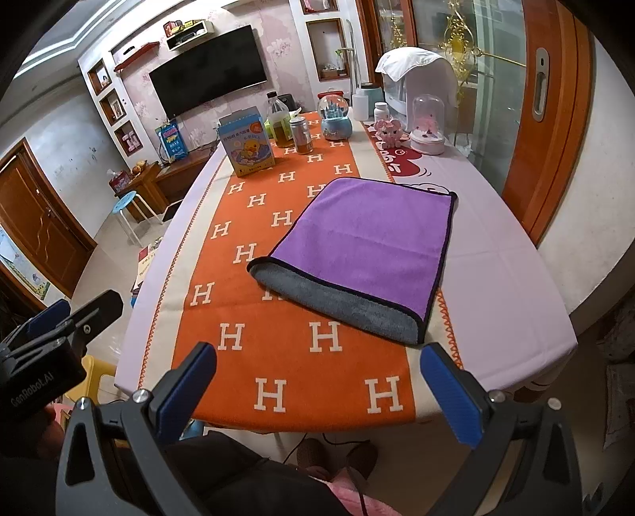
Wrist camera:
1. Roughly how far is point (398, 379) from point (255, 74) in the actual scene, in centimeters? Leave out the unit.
242.6
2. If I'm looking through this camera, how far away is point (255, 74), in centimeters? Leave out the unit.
158.6
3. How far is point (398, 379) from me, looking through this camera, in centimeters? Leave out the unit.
27.8
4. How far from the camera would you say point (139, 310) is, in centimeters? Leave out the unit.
43.1
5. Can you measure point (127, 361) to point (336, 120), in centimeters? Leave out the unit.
84.3
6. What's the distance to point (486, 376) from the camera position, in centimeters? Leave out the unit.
24.9
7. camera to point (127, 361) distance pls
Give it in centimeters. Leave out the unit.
35.6
